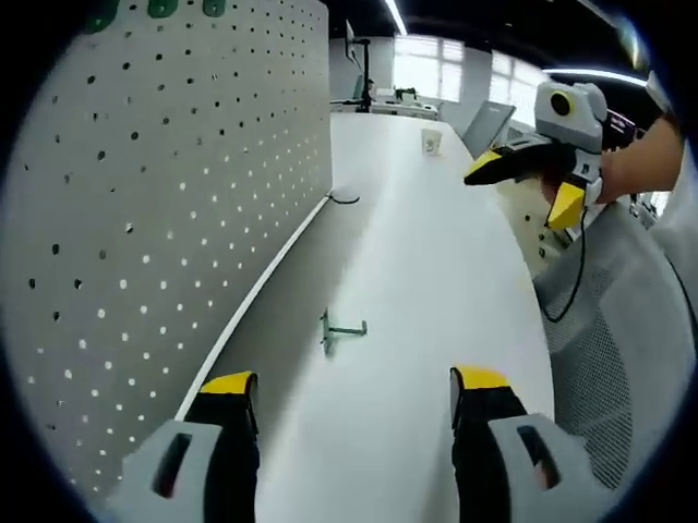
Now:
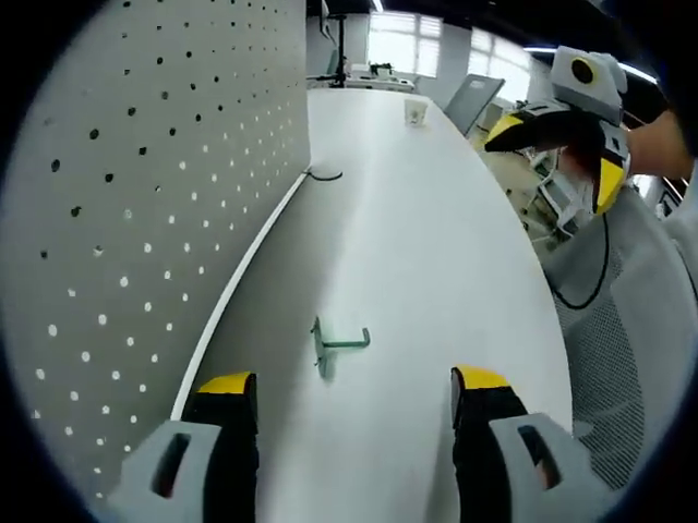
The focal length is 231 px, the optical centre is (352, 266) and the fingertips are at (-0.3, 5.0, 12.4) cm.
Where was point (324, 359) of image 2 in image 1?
[329, 340]
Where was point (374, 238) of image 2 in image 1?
[382, 253]
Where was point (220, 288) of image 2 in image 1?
[238, 299]
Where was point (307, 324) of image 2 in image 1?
[317, 315]
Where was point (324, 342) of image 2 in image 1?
[330, 327]
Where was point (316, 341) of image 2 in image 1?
[324, 326]
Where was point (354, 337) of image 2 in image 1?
[355, 326]
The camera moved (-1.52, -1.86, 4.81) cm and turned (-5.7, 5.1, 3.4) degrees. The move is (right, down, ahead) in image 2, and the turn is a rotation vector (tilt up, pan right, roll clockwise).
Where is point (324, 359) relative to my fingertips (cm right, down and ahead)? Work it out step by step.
In image 1: (329, 340)
Lens distortion: small
Corrected for the turn = (329, 340) rotated by (5.7, -5.1, -3.4) degrees = (313, 318)
Shift in y = 318 - 359 = -41 px
Pixels from centre = 318 - 266 = 52 px
Depth = (focal length * move down - pixels from centre * move ahead) / shift = (231 * (-1.86) - 52 * 4.81) / (-41) = (-429.66 - 250.12) / (-41) = -679.78 / (-41) = 16.6 cm
Right of the camera ~ -2.1 cm
Down from the camera ~ 7.1 cm
Offset = (right, down, depth) - fingertips = (-2.1, 7.1, 16.6) - (-0.3, 5.0, 12.4) = (-1.8, 2.1, 4.2) cm
Between the fingers? no
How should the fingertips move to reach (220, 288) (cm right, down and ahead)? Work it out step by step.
In image 1: (238, 299)
Lens distortion: too large to triangulate
Estimated depth ~ 18.2 cm
Right of the camera ~ -11.8 cm
Down from the camera ~ 1.9 cm
Offset = (right, down, depth) - fingertips = (-11.8, 1.9, 18.2) - (-0.3, 5.0, 12.4) = (-11.5, -3.1, 5.8) cm
Between the fingers? no
